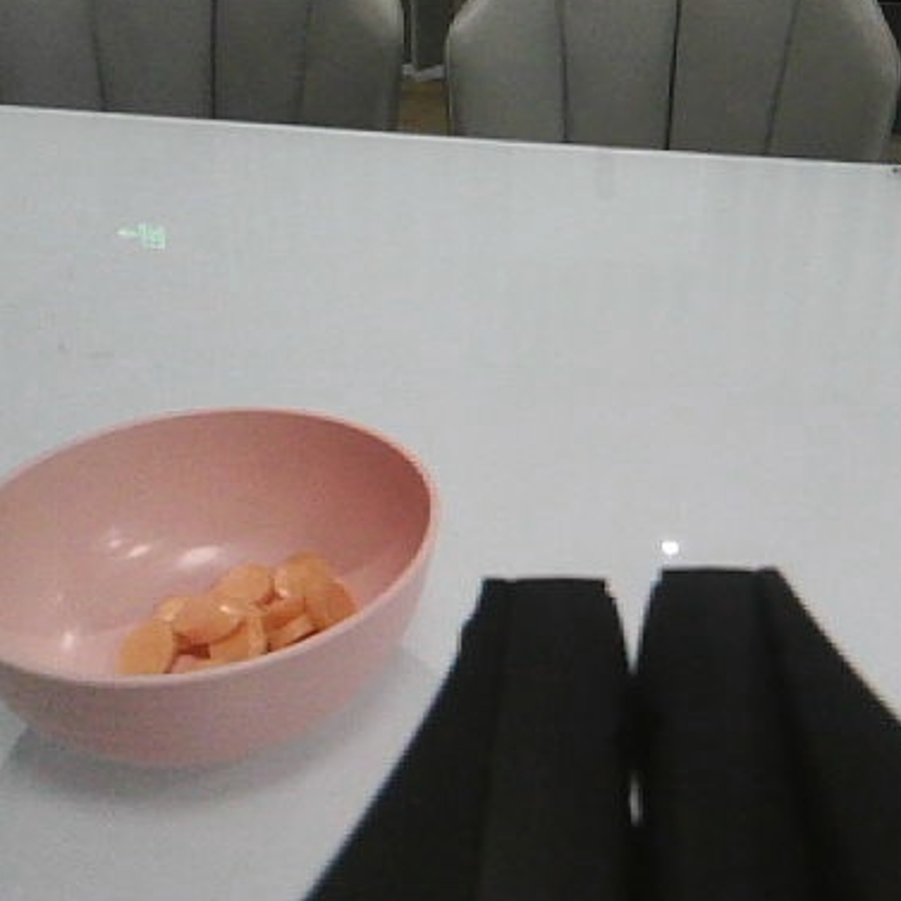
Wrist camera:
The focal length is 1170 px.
1. Is the bowl at (130, 517) left or right of the gripper, and by how much? Measure in centimetres.
left 15.4
2. Give me the range from the camera to the bowl at (130, 517). Measure in centimetres.
37.3
